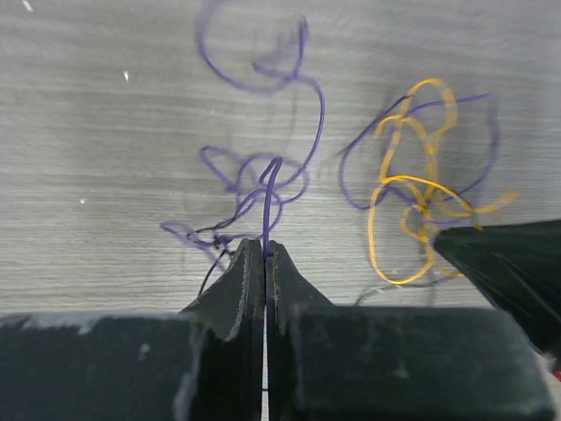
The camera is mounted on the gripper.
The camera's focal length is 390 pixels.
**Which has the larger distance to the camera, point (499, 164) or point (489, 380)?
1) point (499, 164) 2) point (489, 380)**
1

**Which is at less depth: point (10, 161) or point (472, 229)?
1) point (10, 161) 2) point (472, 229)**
1

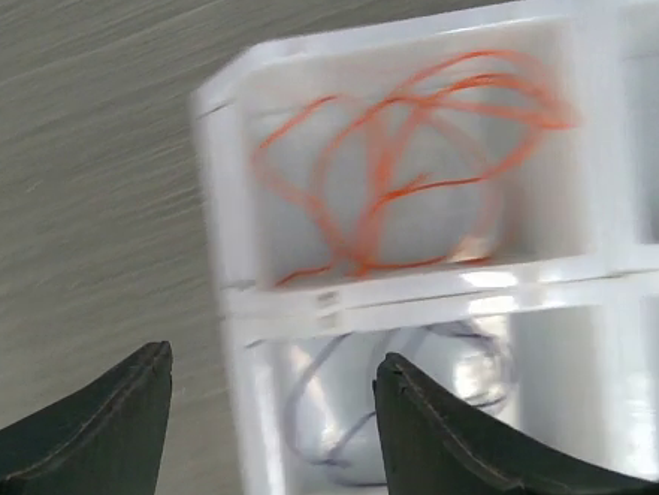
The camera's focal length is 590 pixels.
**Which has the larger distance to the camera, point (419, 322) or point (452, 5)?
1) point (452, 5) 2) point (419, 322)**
1

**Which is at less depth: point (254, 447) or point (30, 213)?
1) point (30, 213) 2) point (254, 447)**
2

